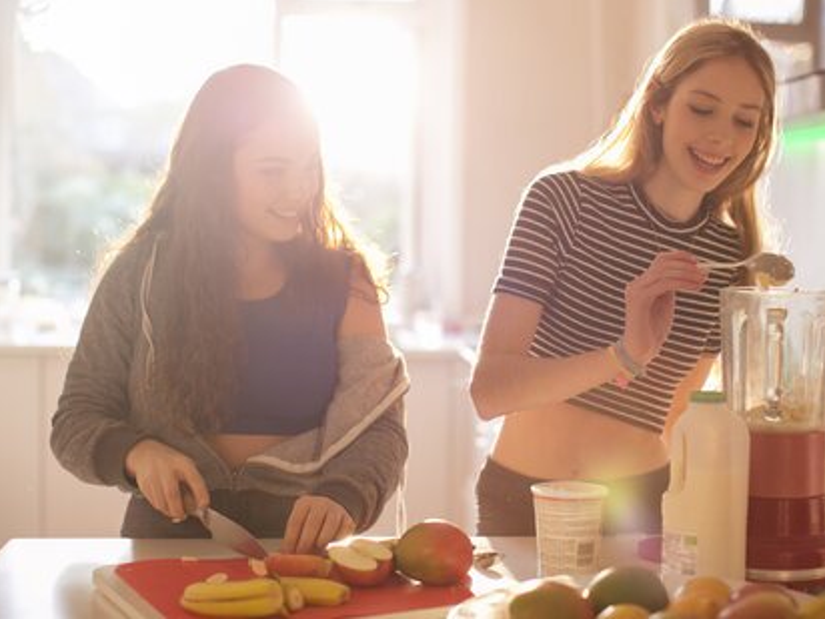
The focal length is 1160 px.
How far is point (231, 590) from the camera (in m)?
1.137
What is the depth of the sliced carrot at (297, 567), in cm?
122.9
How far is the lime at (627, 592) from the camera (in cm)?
106.4
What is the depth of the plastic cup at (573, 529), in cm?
127.9
